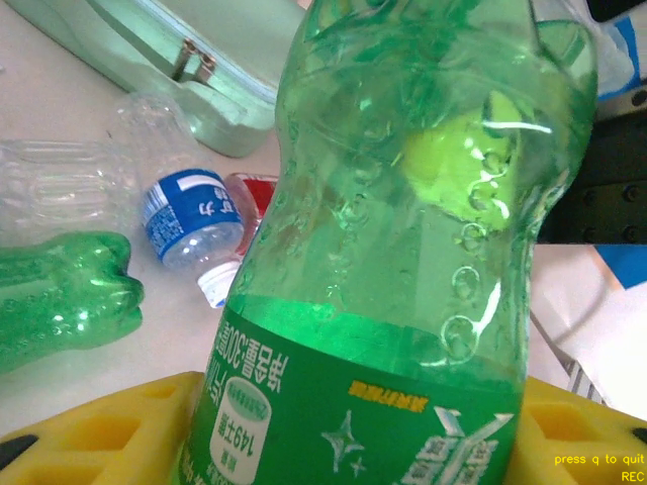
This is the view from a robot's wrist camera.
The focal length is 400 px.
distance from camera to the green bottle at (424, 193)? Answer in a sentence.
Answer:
From the viewpoint of this photo, the green bottle at (424, 193) is 2.6 in away.
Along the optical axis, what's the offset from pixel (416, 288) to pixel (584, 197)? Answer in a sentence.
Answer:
Taking pixel (416, 288) as the reference, pixel (584, 197) is farther away by 3.9 in.
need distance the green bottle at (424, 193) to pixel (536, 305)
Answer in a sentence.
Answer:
The direct distance between the green bottle at (424, 193) and pixel (536, 305) works out to 29.2 in.
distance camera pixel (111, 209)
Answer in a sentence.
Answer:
Relative to the camera, pixel (111, 209) sits at a depth of 8.7 in.
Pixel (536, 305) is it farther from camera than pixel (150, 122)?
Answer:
Yep
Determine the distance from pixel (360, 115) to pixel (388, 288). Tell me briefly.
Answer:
Going straight from pixel (360, 115) to pixel (388, 288) covers 1.2 in.
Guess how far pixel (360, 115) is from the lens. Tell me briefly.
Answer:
The picture puts pixel (360, 115) at a depth of 2.8 in.
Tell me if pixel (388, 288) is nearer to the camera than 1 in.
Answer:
Nope
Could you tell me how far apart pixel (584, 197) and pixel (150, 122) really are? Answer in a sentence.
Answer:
The vector from pixel (584, 197) to pixel (150, 122) has a length of 10.3 in.
